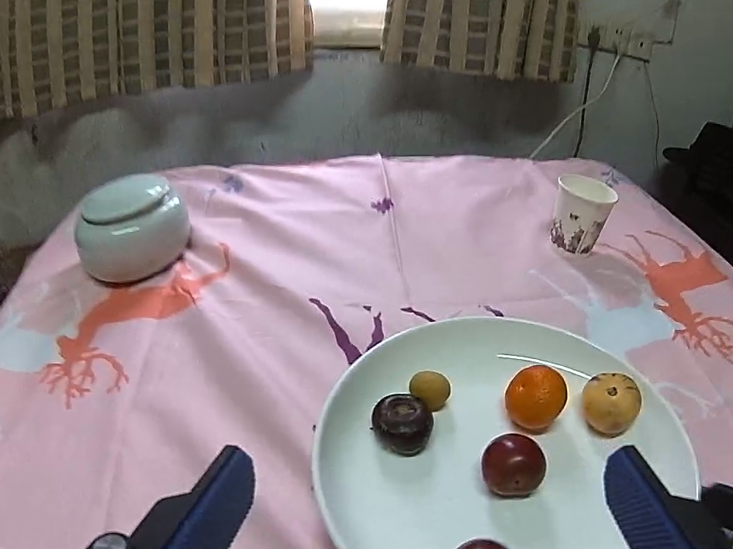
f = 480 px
Input: Give your best guess for how wide the dark purple fruit @ x=402, y=423 is. In inches, please.
Output: 1.6
Input: Which is closer to where the photo was taken from, the paper cup @ x=583, y=214 or the pale green lidded jar @ x=133, y=229?
Output: pale green lidded jar
Input: Calculate the distance from the paper cup @ x=583, y=214 to the white plate @ x=420, y=524. In inches, please.
Output: 14.7
Input: Please identify which of the tan fruit @ x=612, y=402 and the white plate @ x=420, y=524 is nearest the camera.
Output: white plate
